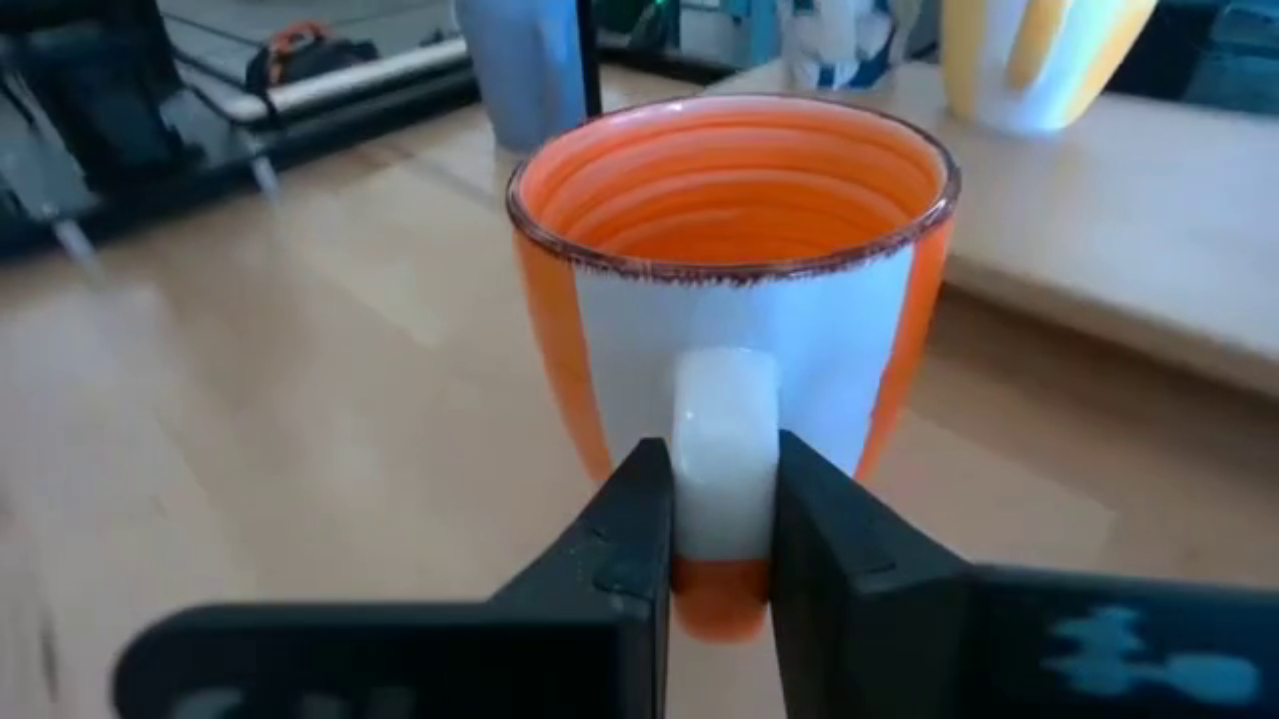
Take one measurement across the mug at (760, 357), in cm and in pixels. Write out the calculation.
True size ~ 7.5 cm
Opposite edges: (558, 400), (927, 322)
Size in pixels = sqrt((927 - 558)**2 + (400 - 322)**2) = 377 px
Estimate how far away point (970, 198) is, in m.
0.263
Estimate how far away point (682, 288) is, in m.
0.105
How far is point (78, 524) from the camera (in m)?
0.215
